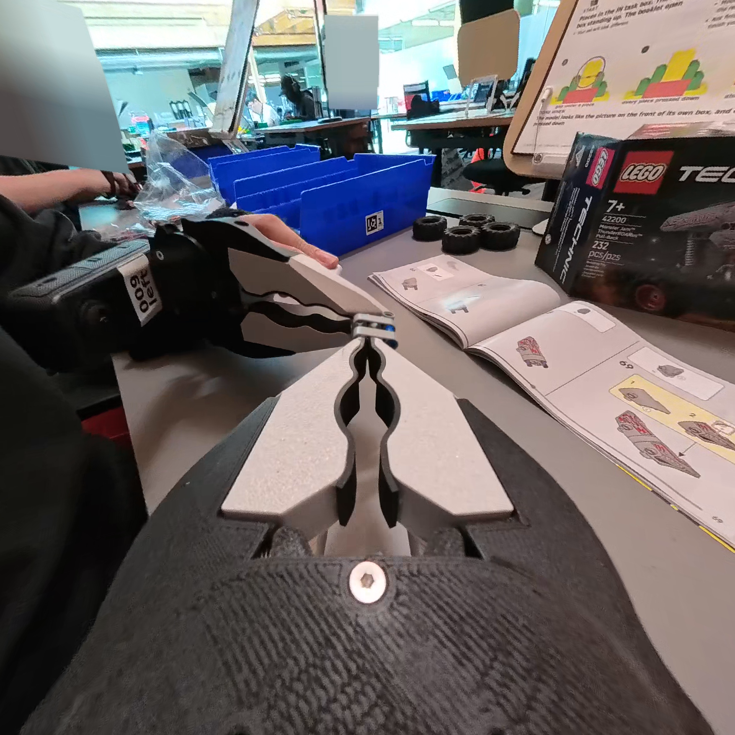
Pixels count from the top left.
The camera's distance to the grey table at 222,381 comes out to 28.5cm.
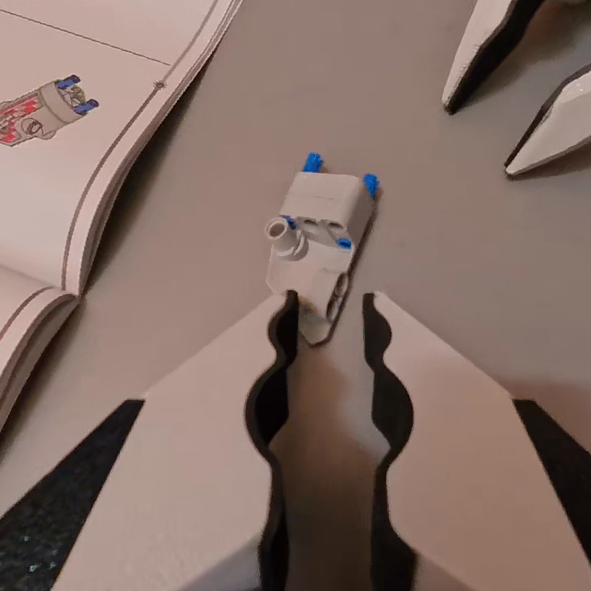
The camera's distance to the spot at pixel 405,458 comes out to 8.0cm.
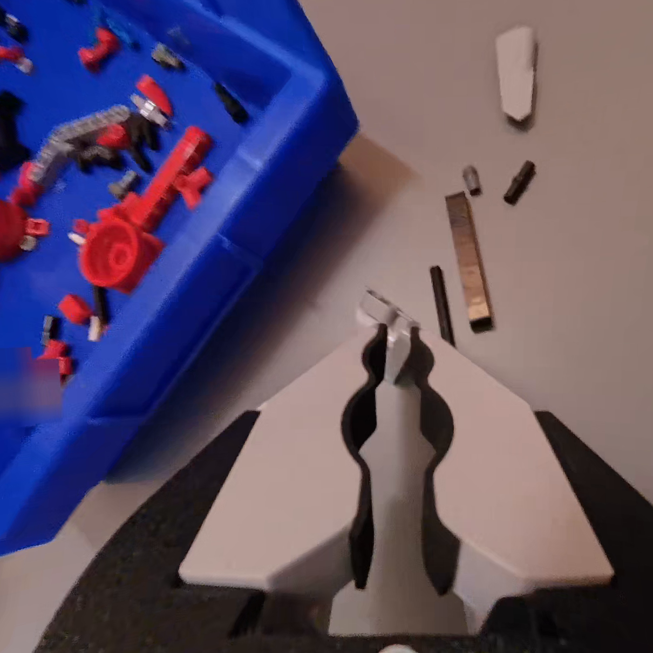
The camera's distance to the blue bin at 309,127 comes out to 15.3cm.
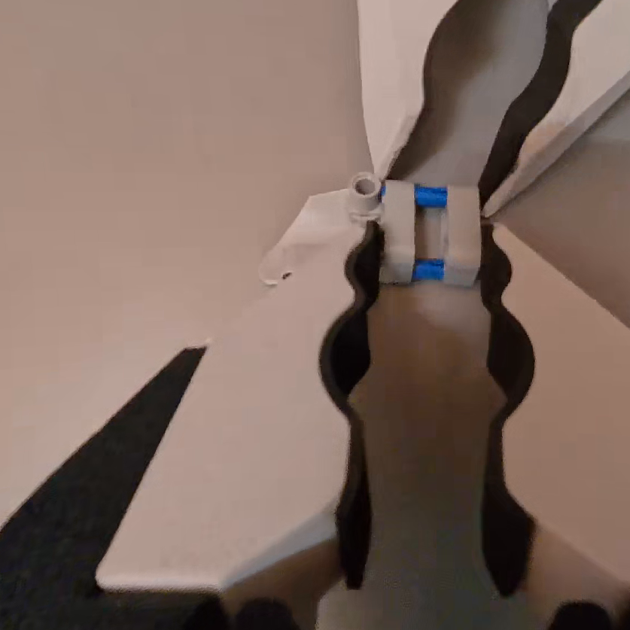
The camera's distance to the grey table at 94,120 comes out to 16.3cm.
